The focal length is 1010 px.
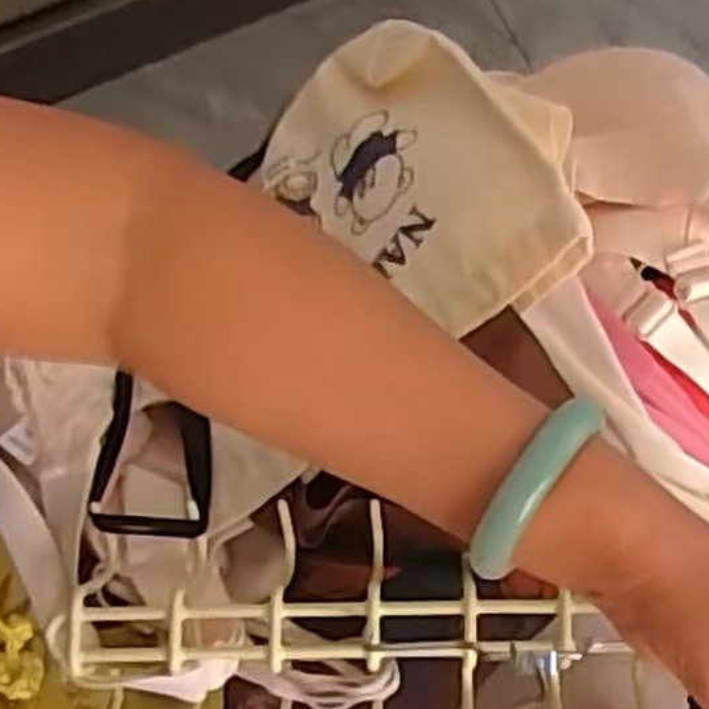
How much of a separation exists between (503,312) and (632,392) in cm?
6.4

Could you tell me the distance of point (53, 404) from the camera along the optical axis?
45.4 centimetres

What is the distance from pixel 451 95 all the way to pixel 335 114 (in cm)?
8.1

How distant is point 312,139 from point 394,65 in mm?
60

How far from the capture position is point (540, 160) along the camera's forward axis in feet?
1.330

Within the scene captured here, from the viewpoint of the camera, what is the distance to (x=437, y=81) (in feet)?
1.563

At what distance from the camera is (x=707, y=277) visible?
415 millimetres

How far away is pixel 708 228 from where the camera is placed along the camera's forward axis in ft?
1.373

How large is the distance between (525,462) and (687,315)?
148mm

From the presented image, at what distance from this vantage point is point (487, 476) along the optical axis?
12.08 inches

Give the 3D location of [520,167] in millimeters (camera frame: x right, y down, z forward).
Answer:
(68, -76, 411)

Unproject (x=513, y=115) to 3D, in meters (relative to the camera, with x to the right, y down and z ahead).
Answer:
(0.068, -0.101, 0.427)

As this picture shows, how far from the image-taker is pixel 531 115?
42.6cm

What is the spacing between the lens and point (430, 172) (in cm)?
45.3

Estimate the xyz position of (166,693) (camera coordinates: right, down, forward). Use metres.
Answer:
(-0.076, 0.141, 0.430)

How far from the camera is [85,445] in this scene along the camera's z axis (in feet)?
1.465
